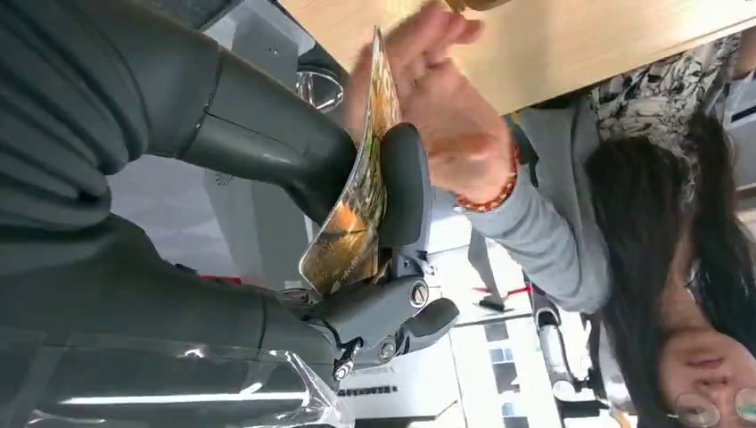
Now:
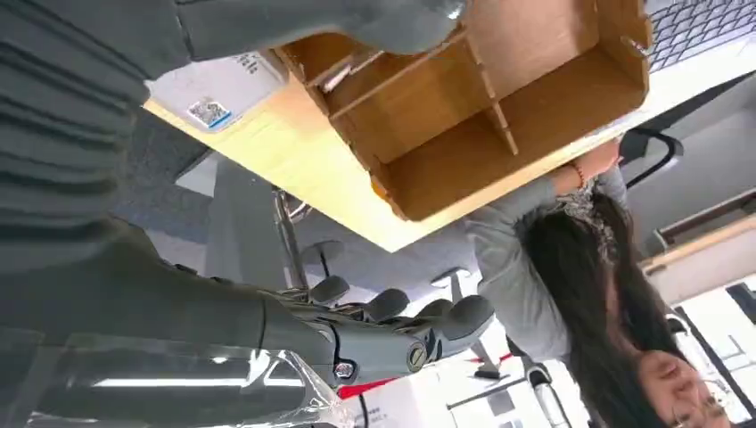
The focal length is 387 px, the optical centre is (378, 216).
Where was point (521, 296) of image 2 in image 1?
[570, 228]
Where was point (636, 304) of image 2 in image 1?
[710, 263]
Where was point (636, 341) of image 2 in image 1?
[696, 305]
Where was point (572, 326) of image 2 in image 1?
[623, 275]
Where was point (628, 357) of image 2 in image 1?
[684, 322]
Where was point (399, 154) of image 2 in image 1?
out of view
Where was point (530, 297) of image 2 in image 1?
[581, 231]
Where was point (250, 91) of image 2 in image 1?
out of view
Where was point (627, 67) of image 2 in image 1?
out of view
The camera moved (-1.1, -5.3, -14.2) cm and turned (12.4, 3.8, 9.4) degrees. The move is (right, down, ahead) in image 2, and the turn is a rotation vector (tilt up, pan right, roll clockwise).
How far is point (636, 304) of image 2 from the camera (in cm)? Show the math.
Same point in image 1: (710, 263)
Lens distortion: small
With the camera's turn undone = (710, 263) rotated by (-12.4, -3.8, -9.4) degrees = (688, 293)
Shift in x = 688 - 636 = 52 px
Pixels from centre = 688 - 378 = 310 px
Depth = (focal length · move right - pixels from centre · move ahead) / shift = (387 · (-1.1) - 310 · (-14.2)) / 52 = (-425.7 - (-4402)) / 52 = 3976.3 / 52 = 76.5 cm
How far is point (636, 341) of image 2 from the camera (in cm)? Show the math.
Same point in image 1: (696, 305)
Lens distortion: small
With the camera's turn undone = (696, 305) rotated by (-12.4, -3.8, -9.4) degrees = (689, 338)
Shift in x = 689 - 636 = 53 px
Pixels from centre = 689 - 378 = 311 px
Depth = (focal length · move right - pixels from centre · move ahead) / shift = (387 · (-1.1) - 311 · (-14.2)) / 53 = (-425.7 - (-4416.2)) / 53 = 3990.5 / 53 = 75.3 cm
